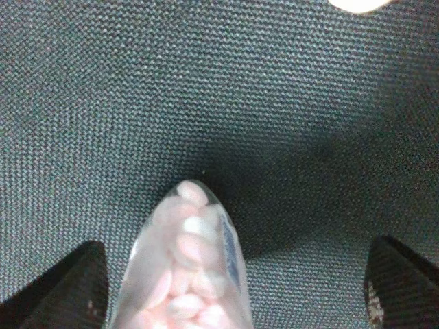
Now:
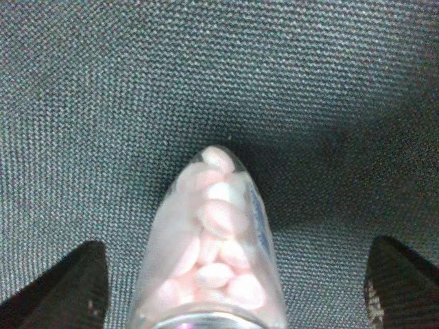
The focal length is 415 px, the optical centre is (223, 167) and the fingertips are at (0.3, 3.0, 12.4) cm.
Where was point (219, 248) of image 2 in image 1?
[190, 280]
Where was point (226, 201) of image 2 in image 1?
[197, 234]
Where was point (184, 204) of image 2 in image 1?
[158, 237]
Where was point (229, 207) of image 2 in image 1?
[200, 239]
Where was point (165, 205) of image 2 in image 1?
[142, 238]
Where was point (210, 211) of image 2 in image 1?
[182, 244]
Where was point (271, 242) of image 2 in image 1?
[243, 272]
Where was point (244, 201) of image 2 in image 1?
[215, 233]
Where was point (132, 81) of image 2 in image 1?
[110, 122]
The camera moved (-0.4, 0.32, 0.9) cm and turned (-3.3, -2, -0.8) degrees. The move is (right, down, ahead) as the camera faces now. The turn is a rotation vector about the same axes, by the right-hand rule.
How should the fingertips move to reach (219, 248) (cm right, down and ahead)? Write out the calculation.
Same point in image 1: (190, 280)
Lens distortion: small
Without the rotation = (190, 280) rotated by (3.3, 2, 0.8) degrees = (204, 254)
Shift in x = 204 − 219 = -15 px
Pixels from centre = 204 − 223 = -19 px
Depth = (focal length × move right − pixels from centre × move ahead) / shift = (415 × (-0.4) − (-19) × 0.9) / (-15) = (-166 − (-17.1)) / (-15) = -148.9 / (-15) = 9.9 cm
Right of the camera = (x − centre x) × depth / focal length = (219 − 223) × 9.9 / 415 = -0.1 cm
Down from the camera = (y − centre y) × depth / focal length = (248 − 167) × 9.9 / 415 = 1.9 cm
Offset = (right, down, depth) − fingertips = (-0.1, 1.9, 9.9) − (0.3, 3.0, 12.4) = (-0.4, -1.1, -2.5) cm
Between the fingers? no
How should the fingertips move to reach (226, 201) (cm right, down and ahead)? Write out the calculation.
Same point in image 1: (197, 234)
Lens distortion: small
Without the rotation = (197, 234) rotated by (3.3, 2, 0.8) degrees = (211, 209)
Shift in x = 211 − 226 = -15 px
Pixels from centre = 211 − 223 = -12 px
Depth = (focal length × move right − pixels from centre × move ahead) / shift = (415 × (-0.4) − (-12) × 0.9) / (-15) = (-166 − (-10.8)) / (-15) = -155.2 / (-15) = 10.3 cm
Right of the camera = (x − centre x) × depth / focal length = (226 − 223) × 10.3 / 415 = 0.1 cm
Down from the camera = (y − centre y) × depth / focal length = (201 − 167) × 10.3 / 415 = 0.8 cm
Offset = (right, down, depth) − fingertips = (0.1, 0.8, 10.3) − (0.3, 3.0, 12.4) = (-0.2, -2.2, -2.1) cm
Between the fingers? no
